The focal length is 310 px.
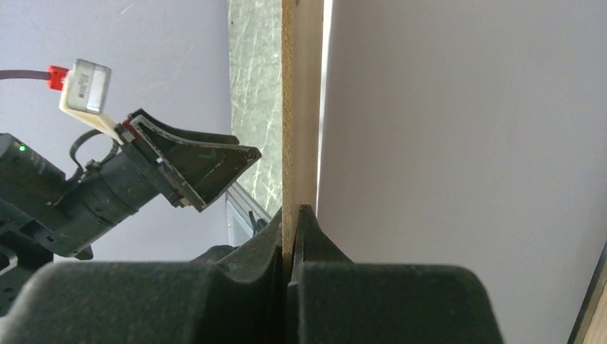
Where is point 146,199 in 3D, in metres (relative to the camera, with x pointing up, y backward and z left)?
(-0.029, -0.305, 0.161)

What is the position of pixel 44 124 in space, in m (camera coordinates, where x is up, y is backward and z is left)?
(0.079, -0.526, 0.454)

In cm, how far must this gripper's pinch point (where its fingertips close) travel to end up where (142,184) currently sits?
20.9

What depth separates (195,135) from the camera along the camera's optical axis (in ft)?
1.25

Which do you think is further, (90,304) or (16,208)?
(16,208)

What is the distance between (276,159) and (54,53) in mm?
401

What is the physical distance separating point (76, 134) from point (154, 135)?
40.0 centimetres

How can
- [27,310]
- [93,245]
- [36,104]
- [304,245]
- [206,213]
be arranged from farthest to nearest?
[206,213], [93,245], [36,104], [304,245], [27,310]

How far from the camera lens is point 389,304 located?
0.03 metres

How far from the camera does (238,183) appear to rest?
0.72 m

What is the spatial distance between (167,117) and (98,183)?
37.8 centimetres

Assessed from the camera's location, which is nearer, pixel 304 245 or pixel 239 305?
pixel 239 305

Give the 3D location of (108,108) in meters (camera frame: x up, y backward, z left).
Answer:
(0.114, -0.568, 0.370)

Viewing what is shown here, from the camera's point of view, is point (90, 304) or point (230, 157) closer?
point (90, 304)

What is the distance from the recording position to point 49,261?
0.29 m

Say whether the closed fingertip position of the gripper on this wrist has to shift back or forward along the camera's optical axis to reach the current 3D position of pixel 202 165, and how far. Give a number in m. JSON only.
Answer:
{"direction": "forward", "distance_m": 0.150}

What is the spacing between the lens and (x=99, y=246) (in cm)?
65.6

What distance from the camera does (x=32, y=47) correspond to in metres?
0.48

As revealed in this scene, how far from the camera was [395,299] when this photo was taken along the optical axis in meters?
0.03

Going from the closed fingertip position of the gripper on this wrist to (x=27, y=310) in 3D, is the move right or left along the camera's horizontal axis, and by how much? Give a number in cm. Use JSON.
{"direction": "left", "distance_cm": 2.2}

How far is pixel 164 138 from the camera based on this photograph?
279mm

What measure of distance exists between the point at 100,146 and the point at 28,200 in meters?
0.38

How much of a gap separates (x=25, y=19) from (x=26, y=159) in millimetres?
379

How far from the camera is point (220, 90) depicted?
0.67m

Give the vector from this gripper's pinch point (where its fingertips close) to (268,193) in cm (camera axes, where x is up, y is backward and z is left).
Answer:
(-2.3, -42.8, 6.9)

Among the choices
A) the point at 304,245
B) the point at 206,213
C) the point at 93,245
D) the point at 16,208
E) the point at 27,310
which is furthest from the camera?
the point at 206,213

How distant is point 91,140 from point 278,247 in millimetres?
626
